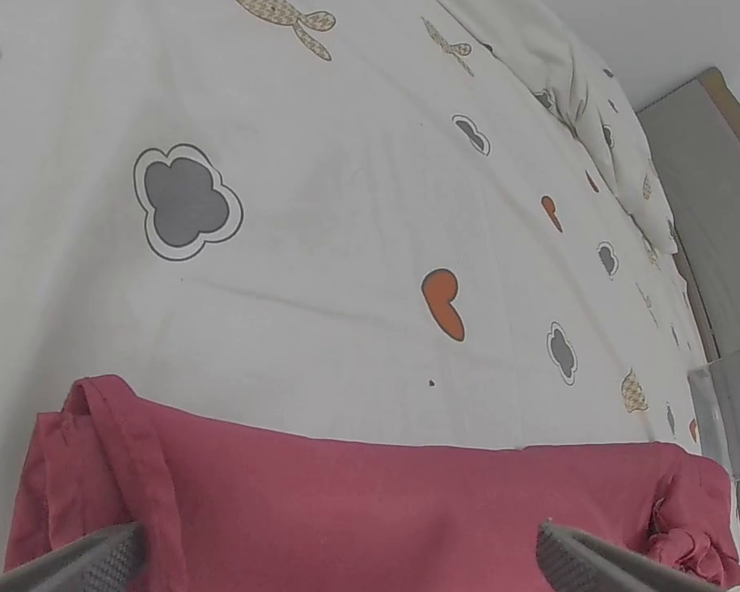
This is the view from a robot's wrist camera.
Measure the spot at pixel [287, 166] to the spot at pixel [602, 81], straight line. Measure in centimeters. A rough figure will do. Digits only.

113

Measure the spot at pixel [12, 450] to the spot at pixel [556, 344], straight line. Measure in centimeters. A rough figure will do. Digits only.

32

Measure the spot at pixel [460, 437] to the spot at pixel [75, 118], straight line. Measure in centimeters. A rough figure will do. Digits only.

22

the depth at the spot at pixel [287, 166] (centimeters)? A rough figure will do. Digits only.

19

